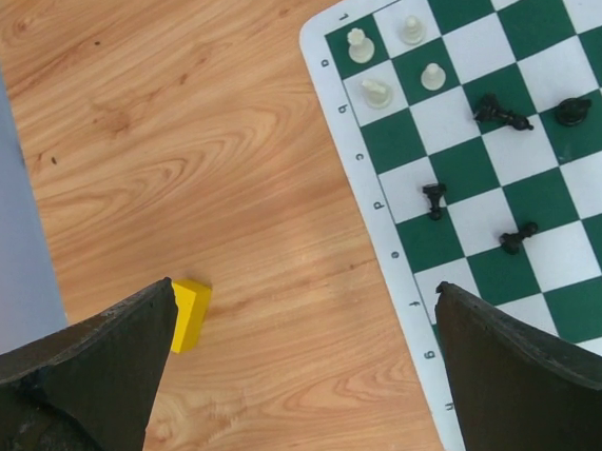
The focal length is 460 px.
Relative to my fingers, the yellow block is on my left.
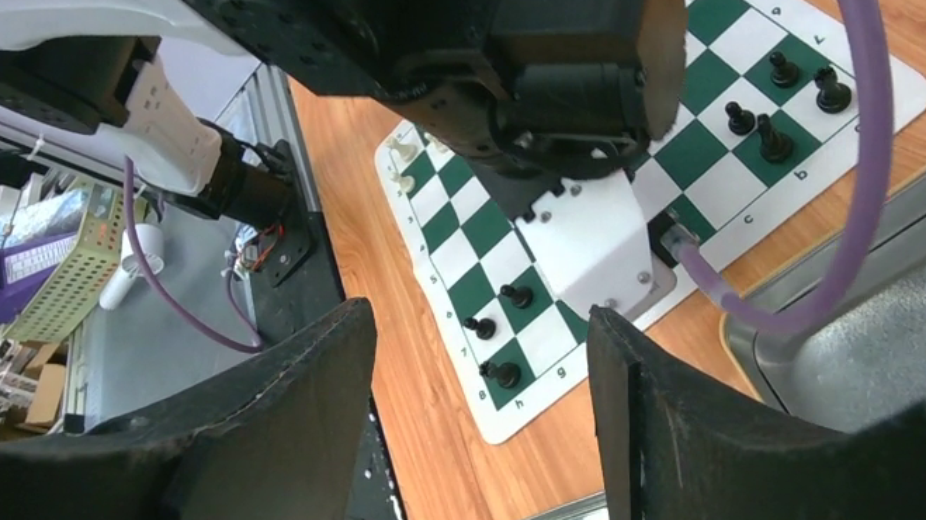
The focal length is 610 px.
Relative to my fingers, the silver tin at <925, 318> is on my right.
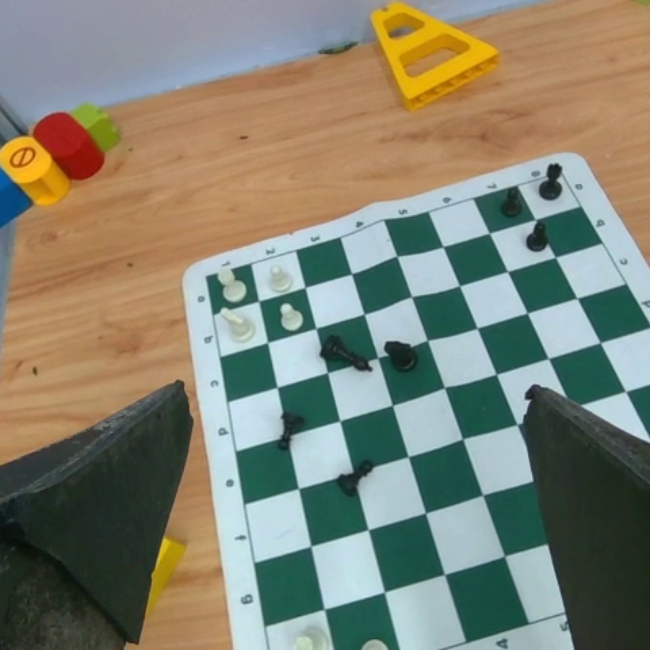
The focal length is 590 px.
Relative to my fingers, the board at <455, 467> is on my right.
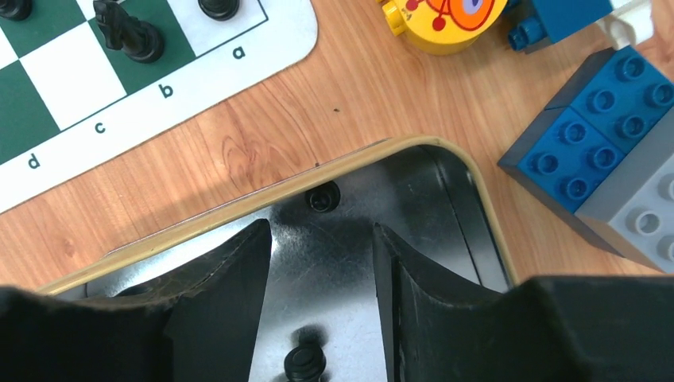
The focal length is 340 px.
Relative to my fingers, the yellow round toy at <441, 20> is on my right.
